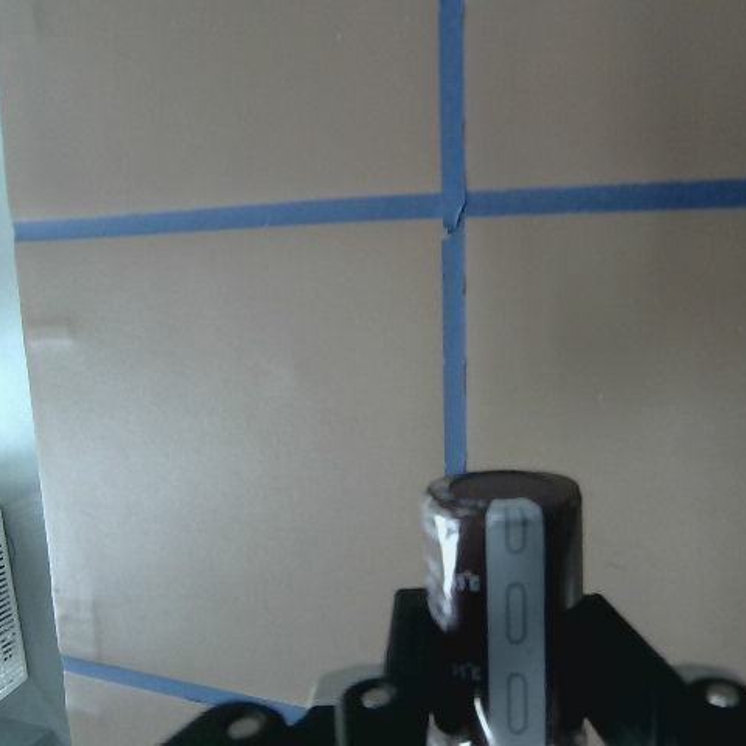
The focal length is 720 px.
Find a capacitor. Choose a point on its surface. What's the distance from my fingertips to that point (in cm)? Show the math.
Where the fingertips would meet: pixel (502, 633), depth ≈ 16.0 cm
Capacitor: pixel (502, 529), depth ≈ 12.1 cm
Ahead = object depth - fingertip depth = 12.1 - 16.0 = -3.9 cm
Right of the fingertips ≈ -0.3 cm
Down from the fingertips ≈ -3.2 cm
Distance = sqrt(ahead^2 + right^2 + down^2) = sqrt((-3.9)^2 + (-0.3)^2 + (-3.2)^2) = 5.1 cm
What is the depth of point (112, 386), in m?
0.356
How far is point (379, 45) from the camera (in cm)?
28.0
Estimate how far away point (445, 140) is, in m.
0.277
